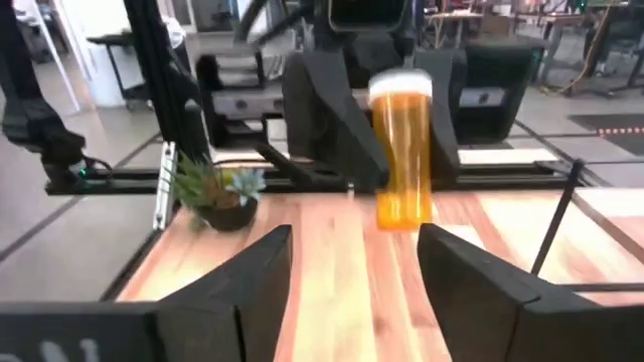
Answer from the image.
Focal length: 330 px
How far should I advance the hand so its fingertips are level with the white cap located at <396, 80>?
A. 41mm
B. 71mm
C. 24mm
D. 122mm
A
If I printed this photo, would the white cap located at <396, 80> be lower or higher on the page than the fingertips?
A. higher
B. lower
A
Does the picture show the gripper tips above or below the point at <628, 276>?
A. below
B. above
B
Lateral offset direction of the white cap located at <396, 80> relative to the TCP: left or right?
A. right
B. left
A
